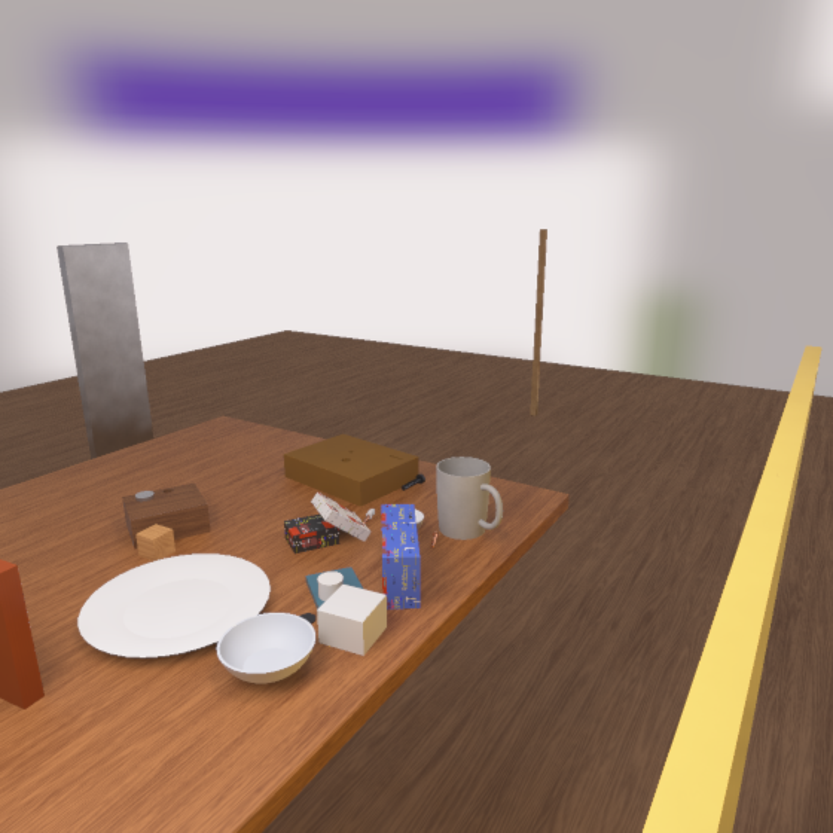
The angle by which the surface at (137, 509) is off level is 1 deg.
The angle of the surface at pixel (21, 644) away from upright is 0 deg.
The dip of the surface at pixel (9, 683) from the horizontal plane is 90 deg.
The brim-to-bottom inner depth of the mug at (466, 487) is 4 in.
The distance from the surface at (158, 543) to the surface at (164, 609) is 6 in.
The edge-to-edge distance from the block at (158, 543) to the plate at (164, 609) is 1 in.
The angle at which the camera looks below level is 18 deg.
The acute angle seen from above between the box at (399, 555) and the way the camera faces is 3 deg.
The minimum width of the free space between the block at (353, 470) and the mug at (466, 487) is 6 in.
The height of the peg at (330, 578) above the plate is 1 in.
